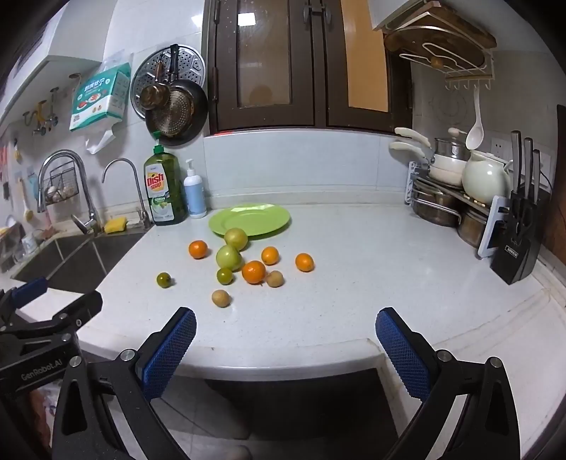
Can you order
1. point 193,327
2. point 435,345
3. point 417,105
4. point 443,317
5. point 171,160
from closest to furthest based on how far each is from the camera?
point 193,327 < point 435,345 < point 443,317 < point 171,160 < point 417,105

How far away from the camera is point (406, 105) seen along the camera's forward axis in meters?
0.63

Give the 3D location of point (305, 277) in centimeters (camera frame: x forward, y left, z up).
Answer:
(38.5, -3.5, -6.1)

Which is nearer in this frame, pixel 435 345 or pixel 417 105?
pixel 435 345

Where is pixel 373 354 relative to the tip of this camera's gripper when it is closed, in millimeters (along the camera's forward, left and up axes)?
(106, -110, -105)

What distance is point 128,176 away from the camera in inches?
25.19

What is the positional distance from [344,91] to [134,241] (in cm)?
87.6

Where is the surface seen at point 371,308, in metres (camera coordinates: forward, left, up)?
(0.310, -0.132, -0.101)

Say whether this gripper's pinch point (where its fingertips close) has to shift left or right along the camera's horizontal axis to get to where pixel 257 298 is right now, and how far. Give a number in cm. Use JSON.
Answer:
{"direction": "left", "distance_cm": 4.7}

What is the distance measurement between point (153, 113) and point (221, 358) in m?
0.71

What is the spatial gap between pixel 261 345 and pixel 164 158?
1.869 ft

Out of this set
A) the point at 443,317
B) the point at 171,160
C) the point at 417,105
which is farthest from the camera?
the point at 417,105

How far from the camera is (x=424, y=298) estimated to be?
0.32 m

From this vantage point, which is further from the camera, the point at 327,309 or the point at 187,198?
the point at 187,198

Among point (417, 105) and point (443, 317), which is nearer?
point (443, 317)

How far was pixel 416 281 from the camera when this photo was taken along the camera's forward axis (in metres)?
0.36

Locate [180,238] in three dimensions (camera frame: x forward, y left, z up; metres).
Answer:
(0.535, 0.281, 0.013)

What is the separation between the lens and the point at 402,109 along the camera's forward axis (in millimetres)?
641

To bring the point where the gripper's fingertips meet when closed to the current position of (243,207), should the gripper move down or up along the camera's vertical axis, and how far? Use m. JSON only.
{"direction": "up", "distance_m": 0.146}

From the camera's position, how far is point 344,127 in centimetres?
68.3

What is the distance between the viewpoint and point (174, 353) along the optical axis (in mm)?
81

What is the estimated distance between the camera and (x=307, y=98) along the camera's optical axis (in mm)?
631

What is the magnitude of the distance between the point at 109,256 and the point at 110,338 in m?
0.41

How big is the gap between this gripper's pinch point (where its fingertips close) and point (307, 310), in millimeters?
198

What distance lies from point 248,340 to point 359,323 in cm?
15.7

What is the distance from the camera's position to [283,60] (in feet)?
1.86

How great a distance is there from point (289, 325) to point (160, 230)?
20.12 inches
